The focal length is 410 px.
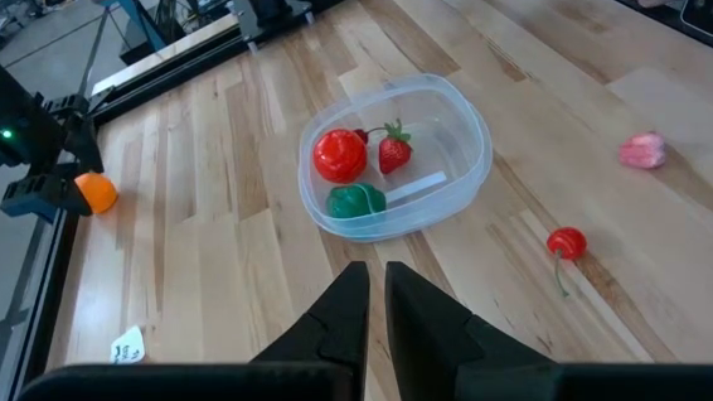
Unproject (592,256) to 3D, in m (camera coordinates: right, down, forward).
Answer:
(0.172, 0.041, 0.299)

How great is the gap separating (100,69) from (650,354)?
373.4 cm

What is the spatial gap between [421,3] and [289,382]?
645mm

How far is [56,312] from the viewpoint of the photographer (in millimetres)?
438

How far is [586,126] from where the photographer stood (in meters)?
0.37

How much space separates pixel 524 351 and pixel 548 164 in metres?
0.33

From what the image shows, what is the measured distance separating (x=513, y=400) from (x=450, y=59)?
499mm

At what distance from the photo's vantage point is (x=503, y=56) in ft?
1.53

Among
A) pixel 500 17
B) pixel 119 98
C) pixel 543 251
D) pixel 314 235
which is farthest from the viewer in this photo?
pixel 119 98

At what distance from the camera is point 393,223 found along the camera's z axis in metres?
0.34

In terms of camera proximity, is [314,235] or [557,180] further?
[314,235]

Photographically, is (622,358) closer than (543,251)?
Yes

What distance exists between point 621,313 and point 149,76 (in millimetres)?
765

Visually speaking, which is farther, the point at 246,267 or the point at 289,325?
the point at 246,267

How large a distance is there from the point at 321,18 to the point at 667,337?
2.021 feet

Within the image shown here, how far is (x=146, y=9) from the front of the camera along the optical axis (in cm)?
148.6

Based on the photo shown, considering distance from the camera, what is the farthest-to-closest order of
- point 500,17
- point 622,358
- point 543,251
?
1. point 500,17
2. point 543,251
3. point 622,358

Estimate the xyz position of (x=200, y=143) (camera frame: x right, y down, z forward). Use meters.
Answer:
(-0.215, -0.079, 0.558)

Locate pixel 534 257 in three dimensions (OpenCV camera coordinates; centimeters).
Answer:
(13.5, 4.4, 31.2)

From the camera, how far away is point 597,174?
338 mm

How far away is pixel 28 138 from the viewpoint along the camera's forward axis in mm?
411

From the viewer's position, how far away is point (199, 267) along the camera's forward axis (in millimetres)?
416

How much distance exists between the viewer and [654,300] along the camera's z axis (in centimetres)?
26.9
